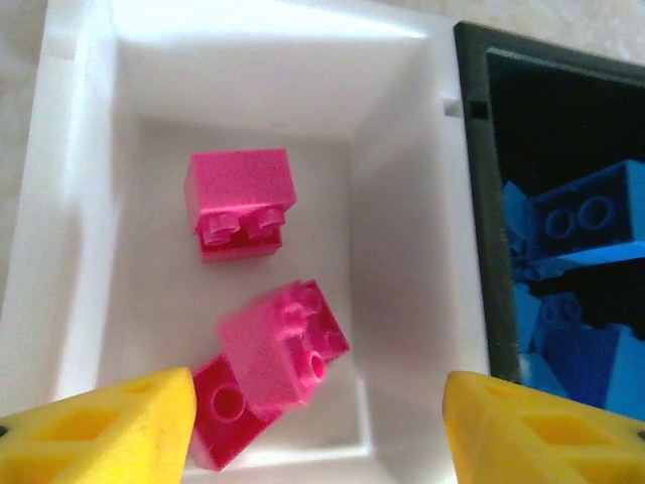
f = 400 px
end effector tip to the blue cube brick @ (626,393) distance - 13.4 cm.
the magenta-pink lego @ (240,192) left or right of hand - Left.
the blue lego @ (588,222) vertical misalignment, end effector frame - Up: 1.2 cm.
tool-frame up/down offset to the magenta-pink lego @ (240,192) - Up: 3.2 cm.
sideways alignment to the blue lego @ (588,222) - Right: 10.6 cm.
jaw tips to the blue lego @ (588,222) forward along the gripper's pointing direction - 7.4 cm.
